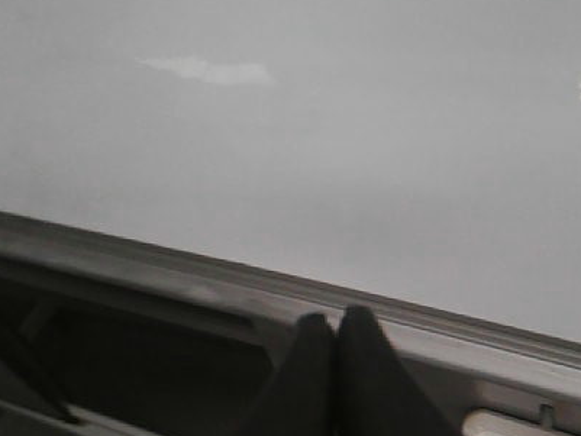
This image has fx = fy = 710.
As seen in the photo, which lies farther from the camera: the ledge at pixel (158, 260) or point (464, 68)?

I'd go with the ledge at pixel (158, 260).

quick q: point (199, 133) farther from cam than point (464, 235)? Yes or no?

Yes.

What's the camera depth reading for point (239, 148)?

268 mm from the camera.

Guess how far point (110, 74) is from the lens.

It's 287 mm away.

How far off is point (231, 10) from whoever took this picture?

It's roughly 257 mm from the lens.

